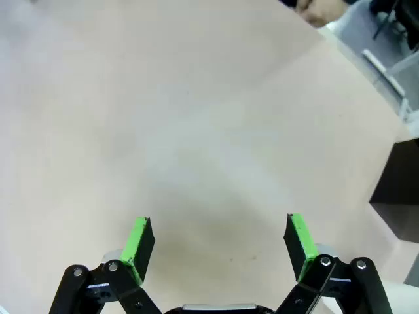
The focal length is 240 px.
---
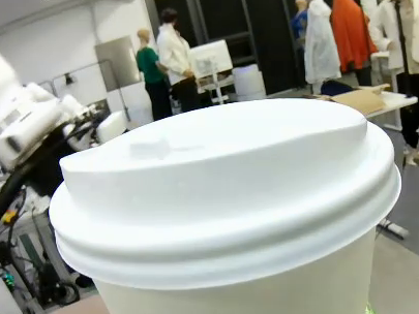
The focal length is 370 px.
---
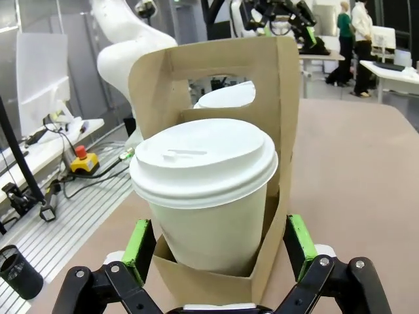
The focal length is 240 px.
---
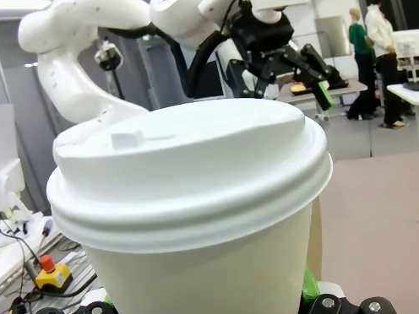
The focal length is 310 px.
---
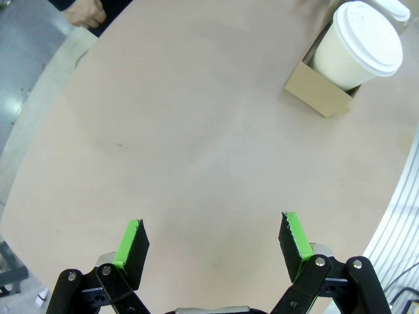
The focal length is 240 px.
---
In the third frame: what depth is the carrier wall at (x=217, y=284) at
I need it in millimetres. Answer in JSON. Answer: {"result_mm": 155}
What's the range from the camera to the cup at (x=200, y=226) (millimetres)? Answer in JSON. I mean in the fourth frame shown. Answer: {"result_mm": 59}
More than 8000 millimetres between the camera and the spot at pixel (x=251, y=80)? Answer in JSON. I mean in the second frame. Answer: {"result": false}
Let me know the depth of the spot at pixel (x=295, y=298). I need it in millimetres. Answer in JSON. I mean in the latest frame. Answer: {"result_mm": 73}
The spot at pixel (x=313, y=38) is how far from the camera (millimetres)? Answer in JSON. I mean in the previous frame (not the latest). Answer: {"result_mm": 5581}
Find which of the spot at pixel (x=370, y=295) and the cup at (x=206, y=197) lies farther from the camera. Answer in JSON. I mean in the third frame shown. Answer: {"result": "cup at (x=206, y=197)"}
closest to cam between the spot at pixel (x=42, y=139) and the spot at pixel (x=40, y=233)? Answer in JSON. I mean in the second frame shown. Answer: {"result": "spot at pixel (x=42, y=139)"}
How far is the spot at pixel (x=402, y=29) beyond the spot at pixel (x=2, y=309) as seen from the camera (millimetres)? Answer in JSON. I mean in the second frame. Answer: {"result_mm": 549}
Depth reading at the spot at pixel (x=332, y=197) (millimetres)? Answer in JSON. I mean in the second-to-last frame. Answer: {"result_mm": 577}
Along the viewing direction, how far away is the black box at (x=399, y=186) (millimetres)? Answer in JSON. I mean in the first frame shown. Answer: {"result_mm": 242}
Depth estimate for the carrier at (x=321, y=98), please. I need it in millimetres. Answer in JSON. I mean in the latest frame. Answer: {"result_mm": 298}
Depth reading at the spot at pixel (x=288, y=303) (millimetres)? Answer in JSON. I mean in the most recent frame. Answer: {"result_mm": 71}
